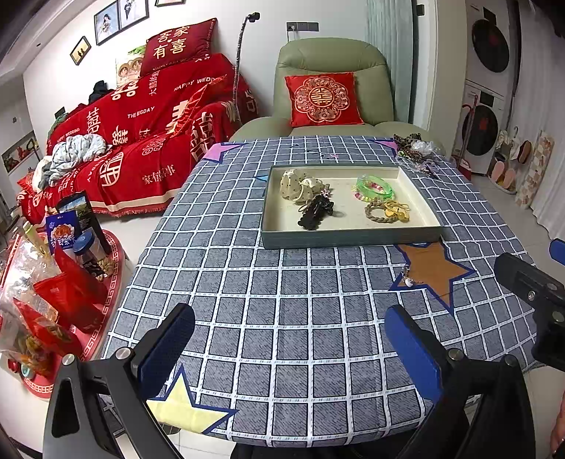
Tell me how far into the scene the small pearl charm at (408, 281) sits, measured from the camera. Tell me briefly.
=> It's 10.5 inches away.
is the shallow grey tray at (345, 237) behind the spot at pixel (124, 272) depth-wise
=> No.
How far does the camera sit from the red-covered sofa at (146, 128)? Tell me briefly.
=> Depth: 58.3 inches.
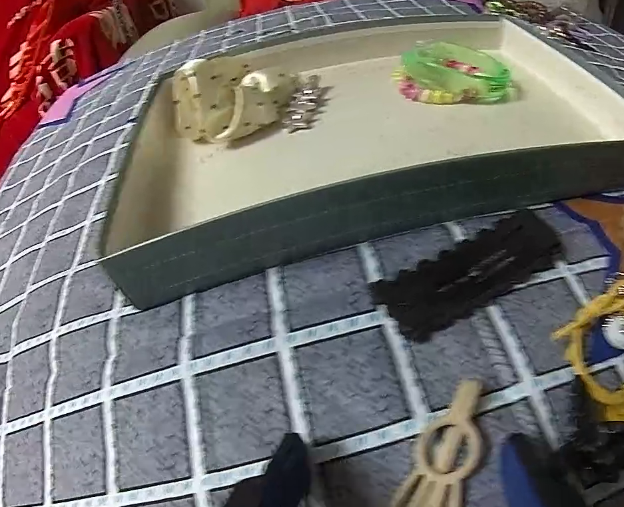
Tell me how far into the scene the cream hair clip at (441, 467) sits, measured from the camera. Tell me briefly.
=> It's 4.2 inches away.
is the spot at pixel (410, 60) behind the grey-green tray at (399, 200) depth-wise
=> Yes.
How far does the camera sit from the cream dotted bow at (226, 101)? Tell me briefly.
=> Depth: 9.0 inches.
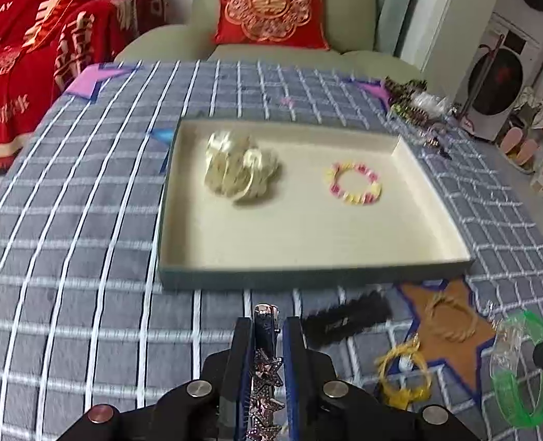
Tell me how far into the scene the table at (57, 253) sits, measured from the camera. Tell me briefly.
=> It's 9.6 inches away.
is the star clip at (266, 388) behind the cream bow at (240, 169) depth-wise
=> No.
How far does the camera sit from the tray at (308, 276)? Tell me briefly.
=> Depth: 9.5 inches.
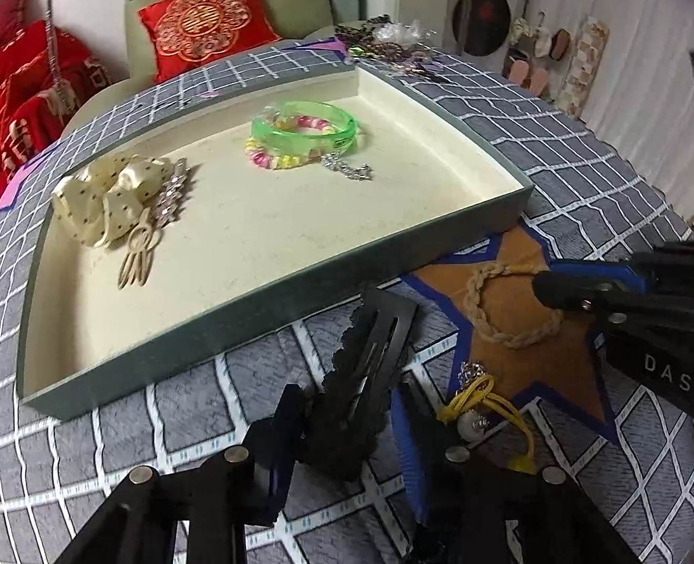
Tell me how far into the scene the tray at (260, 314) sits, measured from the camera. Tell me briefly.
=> It's 5.0 inches away.
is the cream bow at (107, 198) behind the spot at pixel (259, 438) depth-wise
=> Yes.
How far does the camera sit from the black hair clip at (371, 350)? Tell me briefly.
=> Depth: 5.2 inches.
